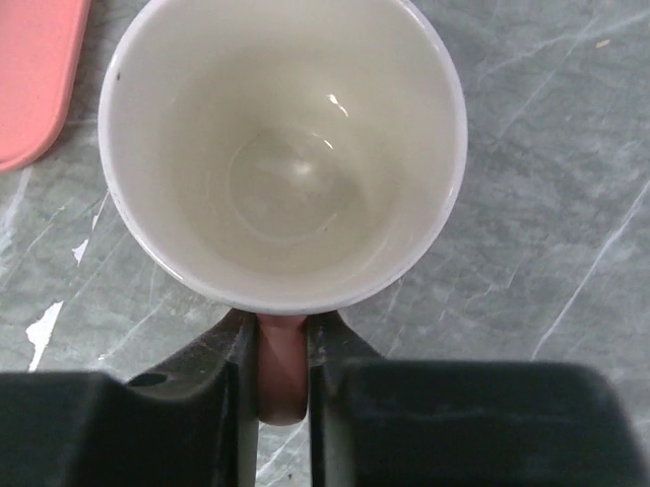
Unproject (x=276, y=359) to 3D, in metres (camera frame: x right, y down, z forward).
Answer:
(-0.012, 0.029, 0.111)

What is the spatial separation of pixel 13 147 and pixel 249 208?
0.108m

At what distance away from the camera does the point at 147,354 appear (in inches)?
7.51

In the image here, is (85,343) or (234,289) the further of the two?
(85,343)

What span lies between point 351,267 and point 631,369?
0.191 m

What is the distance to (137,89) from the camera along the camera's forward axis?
0.333ft

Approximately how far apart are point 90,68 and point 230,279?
0.144 metres

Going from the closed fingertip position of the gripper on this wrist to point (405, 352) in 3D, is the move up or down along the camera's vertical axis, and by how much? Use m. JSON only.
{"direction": "down", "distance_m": 0.033}

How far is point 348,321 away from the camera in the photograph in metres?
0.204

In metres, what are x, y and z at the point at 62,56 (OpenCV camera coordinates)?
(-0.114, -0.081, 0.184)

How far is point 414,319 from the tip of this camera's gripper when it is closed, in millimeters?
83

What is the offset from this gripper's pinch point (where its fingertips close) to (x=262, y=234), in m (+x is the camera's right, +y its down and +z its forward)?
(-0.012, -0.021, 0.019)

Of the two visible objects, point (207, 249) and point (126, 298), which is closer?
point (207, 249)

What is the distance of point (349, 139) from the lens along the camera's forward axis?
0.502 feet

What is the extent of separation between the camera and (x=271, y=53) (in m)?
0.125

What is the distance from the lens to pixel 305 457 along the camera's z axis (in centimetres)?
20.0

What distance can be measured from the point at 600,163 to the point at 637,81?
0.154 feet

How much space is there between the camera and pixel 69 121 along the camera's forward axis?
0.187 metres

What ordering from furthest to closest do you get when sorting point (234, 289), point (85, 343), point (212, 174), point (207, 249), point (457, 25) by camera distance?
point (457, 25) > point (85, 343) > point (212, 174) > point (207, 249) > point (234, 289)

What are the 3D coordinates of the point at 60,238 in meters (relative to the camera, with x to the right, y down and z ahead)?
(-0.115, -0.002, 0.186)

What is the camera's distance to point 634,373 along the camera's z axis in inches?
8.86

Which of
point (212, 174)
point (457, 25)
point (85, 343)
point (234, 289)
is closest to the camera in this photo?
point (234, 289)

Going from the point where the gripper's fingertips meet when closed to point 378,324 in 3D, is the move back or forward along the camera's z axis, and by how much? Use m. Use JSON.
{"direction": "forward", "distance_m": 0.057}

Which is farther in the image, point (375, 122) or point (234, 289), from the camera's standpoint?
point (375, 122)

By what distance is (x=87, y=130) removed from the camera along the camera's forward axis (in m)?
0.188

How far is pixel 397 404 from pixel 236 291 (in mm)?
72

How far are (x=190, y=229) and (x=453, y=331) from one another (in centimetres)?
14.1
